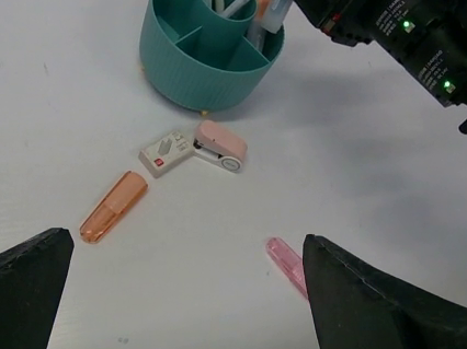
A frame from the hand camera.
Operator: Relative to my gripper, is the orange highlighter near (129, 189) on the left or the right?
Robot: Left
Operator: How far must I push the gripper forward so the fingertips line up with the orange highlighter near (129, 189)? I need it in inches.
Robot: 7.6 inches
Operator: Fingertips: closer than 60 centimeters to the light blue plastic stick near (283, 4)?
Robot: Yep
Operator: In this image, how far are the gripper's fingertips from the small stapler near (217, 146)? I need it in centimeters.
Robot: 31.8 centimeters
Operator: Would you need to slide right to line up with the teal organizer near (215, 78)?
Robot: Yep
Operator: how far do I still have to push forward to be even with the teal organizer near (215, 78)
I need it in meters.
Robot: 0.280 meters
